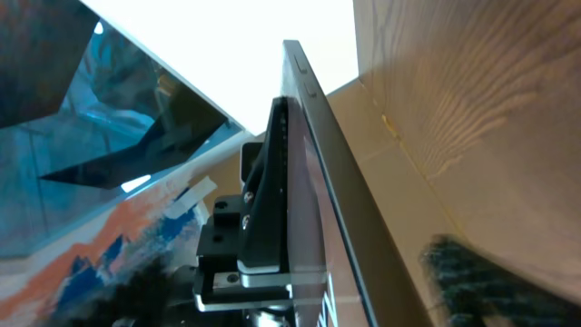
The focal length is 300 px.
1. Does the spot at pixel column 565, row 186 lie farther from the camera than the spot at pixel column 461, row 214? True or false?
false
2. what is distance of the spot at pixel column 450, row 313 to the camera
Its depth is about 86 mm.
3. What's the spatial distance between the spot at pixel column 358, row 88 and the spot at pixel column 461, row 214?
About 413 mm.
4. I'd like the distance from the camera to the spot at pixel column 556, row 43.
It's roughly 216 mm from the lens.
5. What's the as-the-crow-flies distance from the spot at pixel column 80, row 146 to the spot at pixel column 466, row 184?
It comes to 819 mm.
6. Which object has the greater depth, the spot at pixel column 358, row 88 or the spot at pixel column 466, row 184?
Probably the spot at pixel column 358, row 88.
7. what is distance of the spot at pixel column 80, row 146 to the camera
It's roughly 682 mm from the lens.
